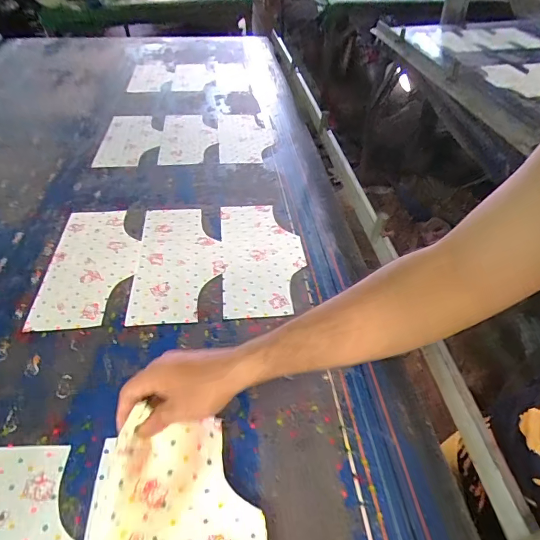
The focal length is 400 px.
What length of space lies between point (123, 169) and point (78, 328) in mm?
524

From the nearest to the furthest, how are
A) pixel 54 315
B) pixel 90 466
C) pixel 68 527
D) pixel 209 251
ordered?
pixel 68 527 < pixel 90 466 < pixel 54 315 < pixel 209 251

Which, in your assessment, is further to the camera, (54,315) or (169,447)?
(54,315)

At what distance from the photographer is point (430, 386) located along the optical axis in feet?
2.058

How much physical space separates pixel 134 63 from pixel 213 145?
2.731 feet

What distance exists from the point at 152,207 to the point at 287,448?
584mm

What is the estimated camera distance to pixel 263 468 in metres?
0.470

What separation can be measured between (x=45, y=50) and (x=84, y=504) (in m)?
2.091

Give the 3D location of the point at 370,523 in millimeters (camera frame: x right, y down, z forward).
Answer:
(109, 274, 433)

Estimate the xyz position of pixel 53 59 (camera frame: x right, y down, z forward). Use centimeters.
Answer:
(-94.8, -91.8, 175.2)

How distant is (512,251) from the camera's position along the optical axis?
12.48 inches

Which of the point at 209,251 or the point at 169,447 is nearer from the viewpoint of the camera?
the point at 169,447

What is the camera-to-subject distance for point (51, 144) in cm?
109.4

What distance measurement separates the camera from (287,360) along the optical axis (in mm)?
404

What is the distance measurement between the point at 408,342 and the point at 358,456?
0.180 metres

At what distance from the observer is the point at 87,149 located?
40.24 inches

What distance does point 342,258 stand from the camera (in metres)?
0.782

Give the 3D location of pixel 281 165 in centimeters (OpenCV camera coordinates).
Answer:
(3.1, -27.4, 104.8)

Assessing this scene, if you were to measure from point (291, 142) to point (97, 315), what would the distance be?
0.785 metres

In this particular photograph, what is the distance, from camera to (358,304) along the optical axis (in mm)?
396

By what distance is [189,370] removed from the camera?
16.01 inches

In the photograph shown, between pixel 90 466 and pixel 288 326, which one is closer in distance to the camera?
pixel 288 326

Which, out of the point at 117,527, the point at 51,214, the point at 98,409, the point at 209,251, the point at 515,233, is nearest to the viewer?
the point at 515,233
